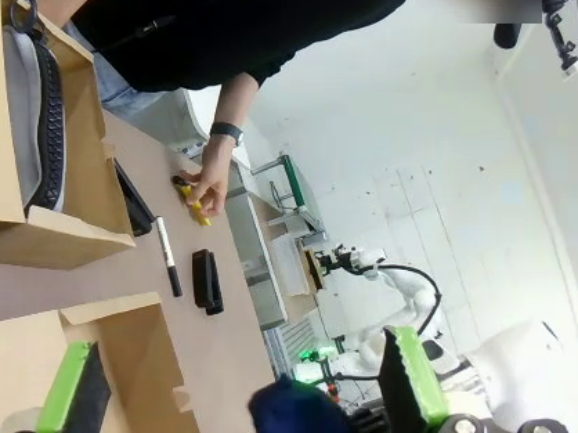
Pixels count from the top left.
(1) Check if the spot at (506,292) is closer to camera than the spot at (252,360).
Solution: no
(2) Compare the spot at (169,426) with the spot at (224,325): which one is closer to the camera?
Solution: the spot at (169,426)
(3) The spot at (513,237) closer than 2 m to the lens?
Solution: no
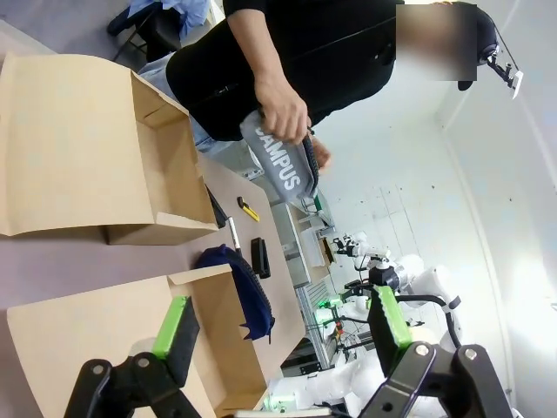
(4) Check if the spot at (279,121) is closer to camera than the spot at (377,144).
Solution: yes
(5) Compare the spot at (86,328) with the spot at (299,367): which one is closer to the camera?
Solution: the spot at (86,328)
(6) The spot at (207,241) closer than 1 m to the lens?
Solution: yes
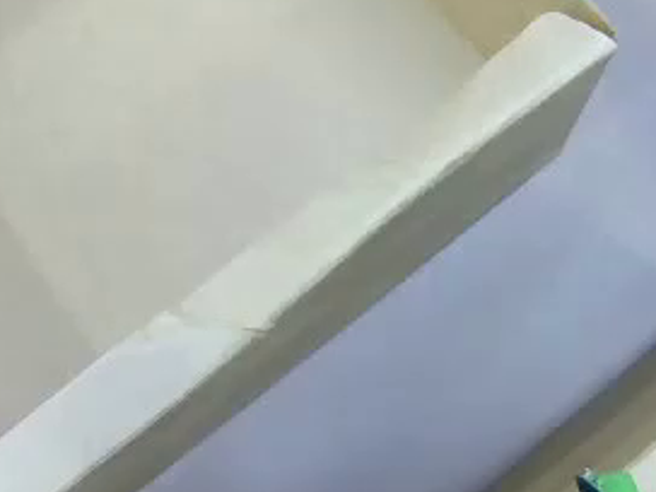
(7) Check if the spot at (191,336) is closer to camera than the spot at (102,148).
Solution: yes
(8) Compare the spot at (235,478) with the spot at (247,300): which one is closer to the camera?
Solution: the spot at (247,300)
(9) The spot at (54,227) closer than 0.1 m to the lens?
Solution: no
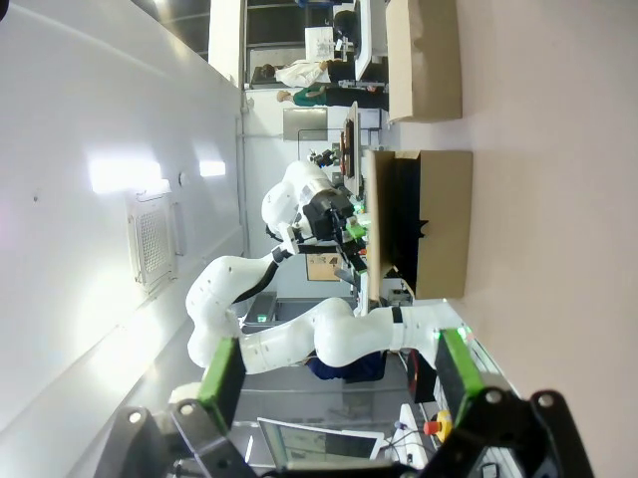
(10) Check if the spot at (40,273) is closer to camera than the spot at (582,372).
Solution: no
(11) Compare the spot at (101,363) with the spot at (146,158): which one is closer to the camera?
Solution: the spot at (101,363)
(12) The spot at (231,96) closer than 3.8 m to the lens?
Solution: no
